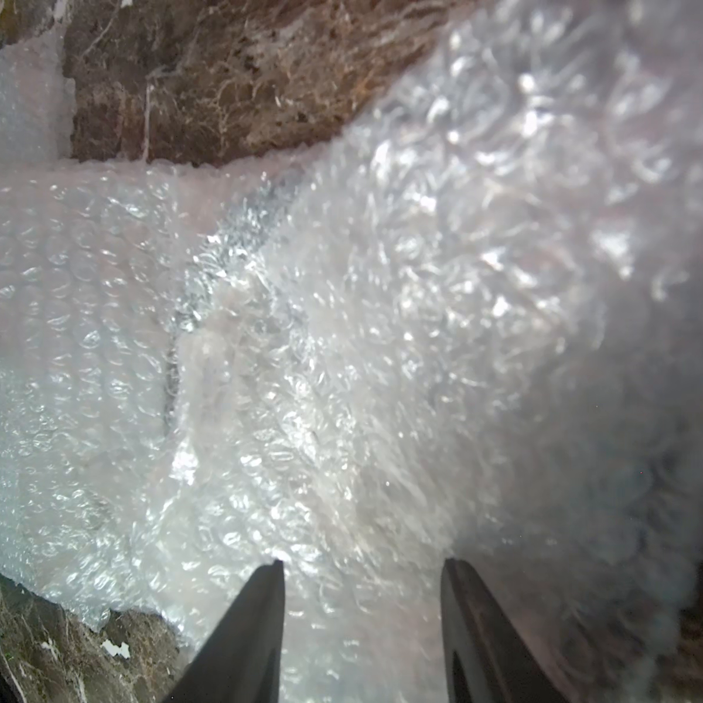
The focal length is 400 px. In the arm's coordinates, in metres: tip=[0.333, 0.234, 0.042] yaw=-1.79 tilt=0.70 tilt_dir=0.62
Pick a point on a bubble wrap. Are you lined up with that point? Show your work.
Bubble wrap: at (290, 384)
Spot straight below the gripper: (403, 545)
Gap right in the picture ≈ -0.034 m
Gap up in the picture ≈ 0.044 m
Picture right, in the arm's axes = (cos(yaw), sin(yaw)) = (cos(-1.79), sin(-1.79)) = (-0.217, -0.976)
Picture up, in the arm's axes = (-sin(yaw), cos(yaw)) = (0.976, -0.217)
Move = gap right · picture right + gap up · picture up = -0.034 · (-0.217, -0.976) + 0.044 · (0.976, -0.217) = (0.050, 0.024) m
New position = tip + move = (0.333, 0.234) + (0.050, 0.024) = (0.383, 0.258) m
Length of the move = √(0.050² + 0.024²) = 0.055 m
Lined up (within 0.02 m)? 0.055 ≥ 0.02, so no
